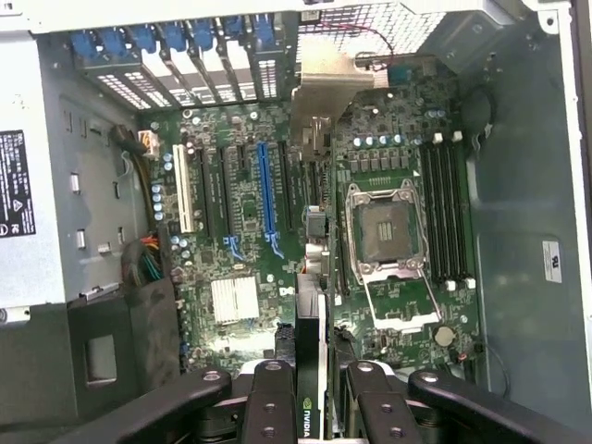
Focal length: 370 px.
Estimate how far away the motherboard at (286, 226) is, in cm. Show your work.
Real size ≈ 30.4 cm
Opposite edges: (170, 239), (468, 207)
Apparent size = √((468 - 170)² + (239 - 207)²) = 300 px
Depth = focal length · real size / apparent size = 370 · 30.4 / 300 = 37.5 cm
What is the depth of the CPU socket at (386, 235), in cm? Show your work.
Real size ≈ 8.6 cm
Opposite edges: (383, 190), (390, 275)
Apparent size = √((390 - 383)² + (275 - 190)²) = 85 px
Depth = focal length · real size / apparent size = 370 · 8.6 / 85 = 37.4 cm
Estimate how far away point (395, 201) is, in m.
0.371
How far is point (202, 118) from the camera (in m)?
0.367
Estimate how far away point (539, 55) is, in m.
0.254
